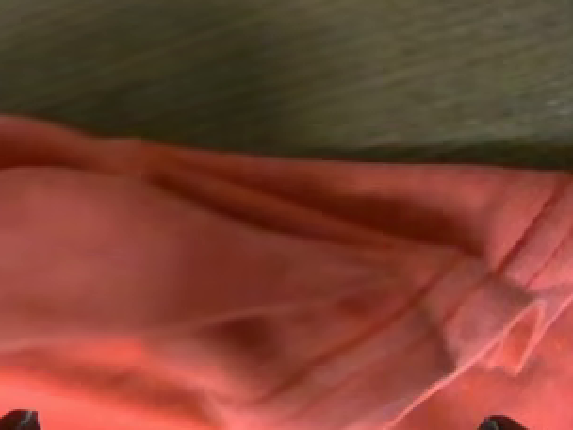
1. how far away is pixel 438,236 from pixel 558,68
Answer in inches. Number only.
1.7
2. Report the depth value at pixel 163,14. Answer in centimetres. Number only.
14.4
